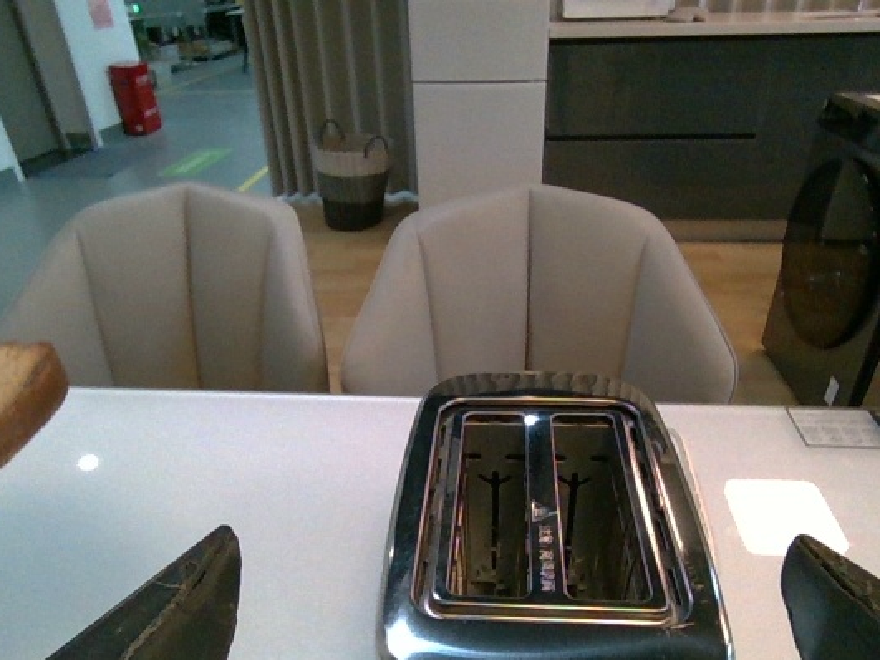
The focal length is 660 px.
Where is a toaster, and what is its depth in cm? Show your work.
Pixel: (552, 639)
Edges: (381, 584), (718, 584)
Size in pixels = 718 - 381 = 337 px
Physical size ≈ 15.0 cm
Depth = focal length · physical size / size in pixels = 660 · 15.0 / 337 = 29.4 cm
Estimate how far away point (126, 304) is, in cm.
96.4
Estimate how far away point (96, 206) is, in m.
0.955
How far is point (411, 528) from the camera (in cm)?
32.5
